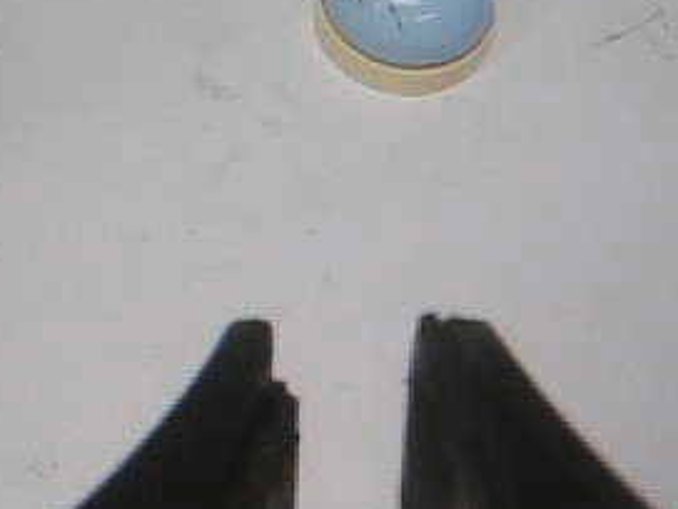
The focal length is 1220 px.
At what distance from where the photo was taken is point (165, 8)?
42.0cm

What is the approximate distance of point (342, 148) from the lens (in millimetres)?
402

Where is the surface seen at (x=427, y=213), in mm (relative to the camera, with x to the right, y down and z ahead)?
(29, -13, 394)

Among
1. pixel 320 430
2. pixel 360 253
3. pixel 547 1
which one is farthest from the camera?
pixel 547 1

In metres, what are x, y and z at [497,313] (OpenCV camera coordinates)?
(0.049, 0.018, 0.381)

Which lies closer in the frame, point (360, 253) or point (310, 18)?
point (360, 253)

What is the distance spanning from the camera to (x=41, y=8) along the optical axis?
41.4 cm

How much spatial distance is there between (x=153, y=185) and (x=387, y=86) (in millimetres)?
86

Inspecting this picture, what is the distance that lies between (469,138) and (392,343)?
0.262ft

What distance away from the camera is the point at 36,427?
0.349 m

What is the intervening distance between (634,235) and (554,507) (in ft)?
1.065

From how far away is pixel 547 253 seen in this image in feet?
1.286

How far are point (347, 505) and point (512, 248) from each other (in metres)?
0.098

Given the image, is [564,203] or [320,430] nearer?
[320,430]

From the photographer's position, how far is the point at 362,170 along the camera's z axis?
15.69 inches

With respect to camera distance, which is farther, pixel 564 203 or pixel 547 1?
pixel 547 1

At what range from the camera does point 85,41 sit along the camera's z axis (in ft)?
1.347

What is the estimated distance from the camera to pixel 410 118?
410 millimetres

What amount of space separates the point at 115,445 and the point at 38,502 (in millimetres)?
25

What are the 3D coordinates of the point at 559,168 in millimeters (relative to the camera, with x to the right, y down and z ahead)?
(74, -29, 408)

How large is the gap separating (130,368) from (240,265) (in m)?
0.045

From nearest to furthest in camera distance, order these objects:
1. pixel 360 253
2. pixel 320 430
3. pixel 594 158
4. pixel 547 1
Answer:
pixel 320 430, pixel 360 253, pixel 594 158, pixel 547 1

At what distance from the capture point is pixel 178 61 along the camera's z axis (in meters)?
0.411
